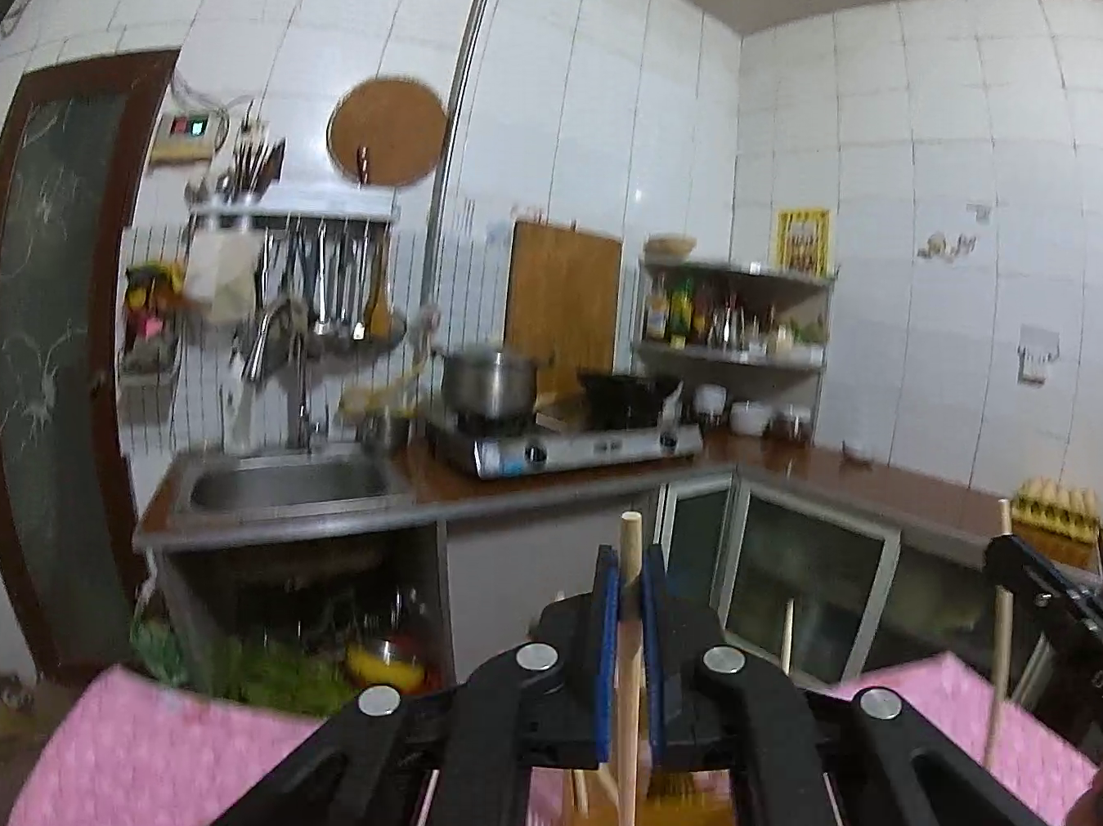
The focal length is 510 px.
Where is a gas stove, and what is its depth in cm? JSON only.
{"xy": [526, 449], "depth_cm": 109.9}
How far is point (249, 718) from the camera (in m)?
0.32
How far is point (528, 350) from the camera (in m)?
1.58
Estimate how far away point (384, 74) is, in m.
1.06
